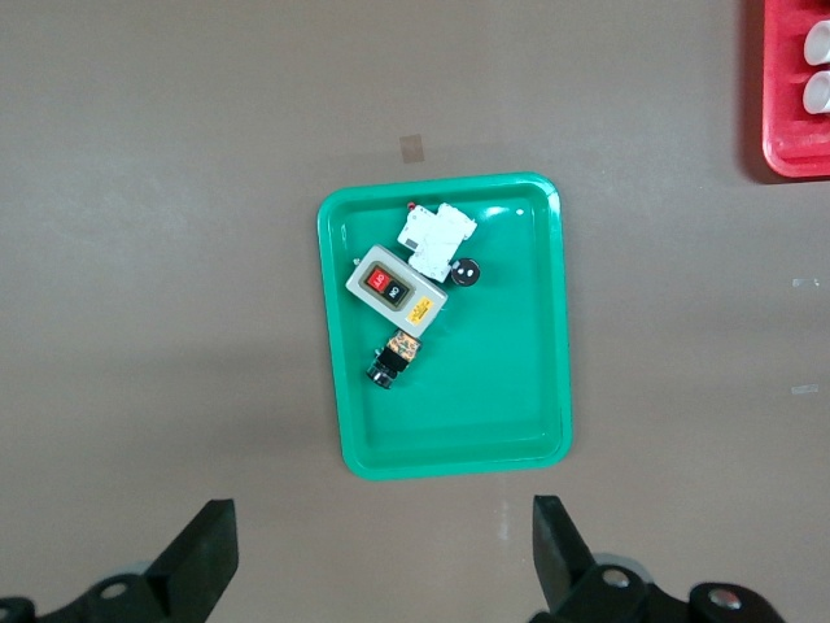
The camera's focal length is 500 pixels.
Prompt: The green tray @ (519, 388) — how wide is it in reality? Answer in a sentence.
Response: The real-world width of the green tray @ (519, 388) is close to 264 millimeters.

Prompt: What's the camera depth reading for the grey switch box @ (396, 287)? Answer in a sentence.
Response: The camera's distance to the grey switch box @ (396, 287) comes out to 529 millimeters.

